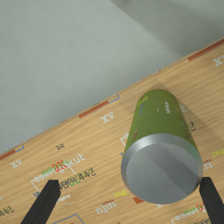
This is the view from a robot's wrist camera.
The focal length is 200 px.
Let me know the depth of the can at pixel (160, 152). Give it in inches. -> Roughly 4.7 inches
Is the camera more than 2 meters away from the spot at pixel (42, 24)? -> Nope
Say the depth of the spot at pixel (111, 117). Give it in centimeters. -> Roughly 26.4 centimeters
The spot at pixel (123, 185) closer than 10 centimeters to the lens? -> Nope
